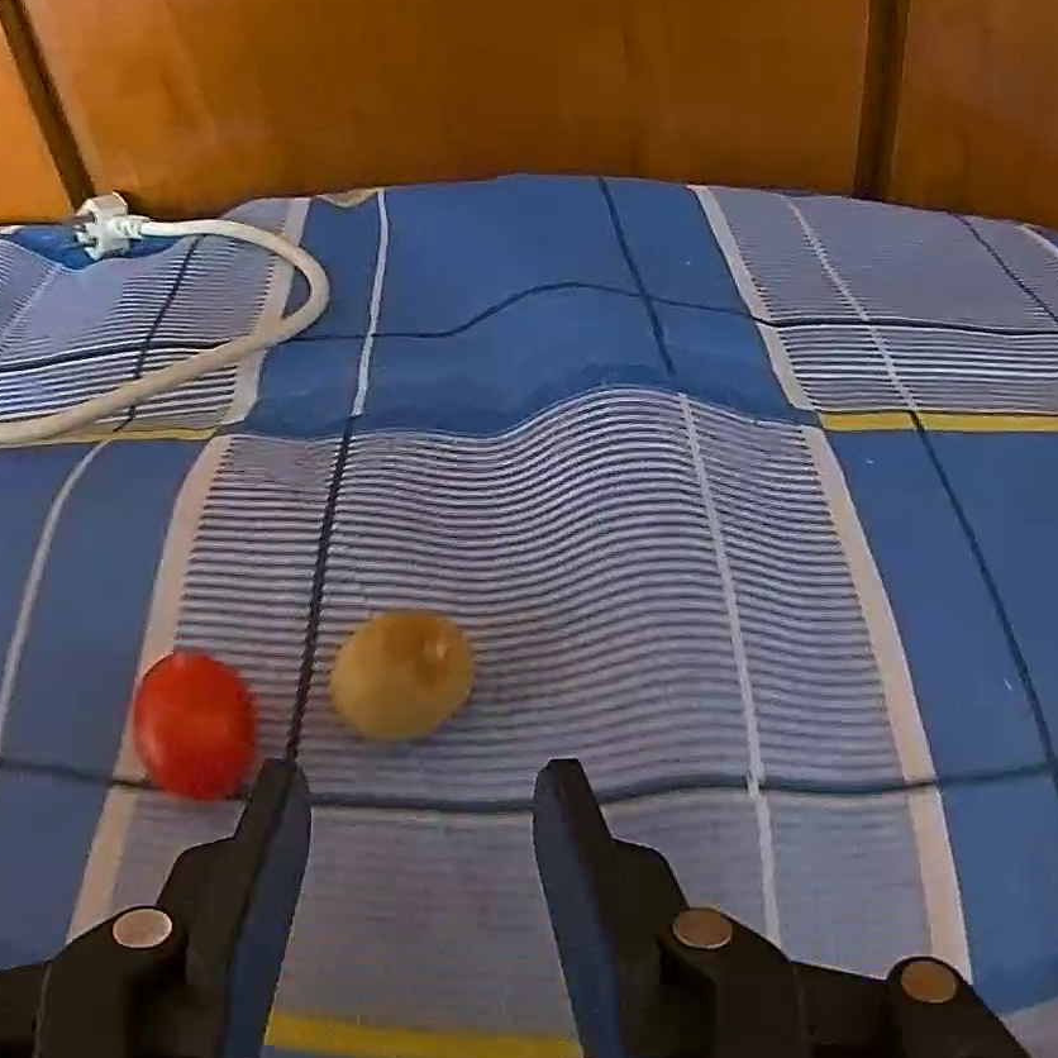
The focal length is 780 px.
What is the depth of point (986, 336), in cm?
20.6
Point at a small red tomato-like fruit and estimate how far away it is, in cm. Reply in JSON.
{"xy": [195, 725], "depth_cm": 14.4}
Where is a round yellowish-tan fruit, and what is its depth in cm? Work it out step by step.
Location: (401, 673)
Endpoints: (329, 675), (473, 675)
Size in the image = 473 − 329 = 144 px
Actual size ≈ 2.8 cm
Distance = focal length × actual size ÷ size in the image = 780 × 2.8 ÷ 144 = 15.2 cm
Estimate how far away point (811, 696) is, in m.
0.143
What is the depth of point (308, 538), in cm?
18.6
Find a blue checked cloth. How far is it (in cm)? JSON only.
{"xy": [1008, 510], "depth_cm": 16.3}
